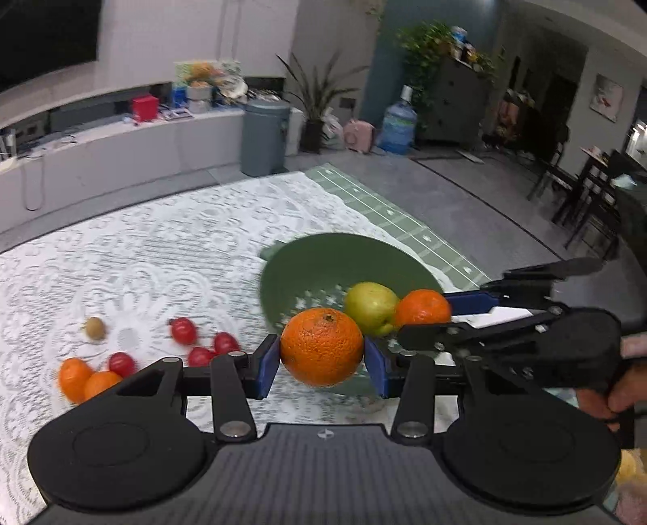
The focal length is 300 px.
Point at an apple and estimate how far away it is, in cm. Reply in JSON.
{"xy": [369, 303], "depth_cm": 31.8}
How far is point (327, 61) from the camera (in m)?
1.771
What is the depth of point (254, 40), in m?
1.405
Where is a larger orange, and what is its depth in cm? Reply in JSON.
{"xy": [322, 343], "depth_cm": 13.5}
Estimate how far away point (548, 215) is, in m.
2.193
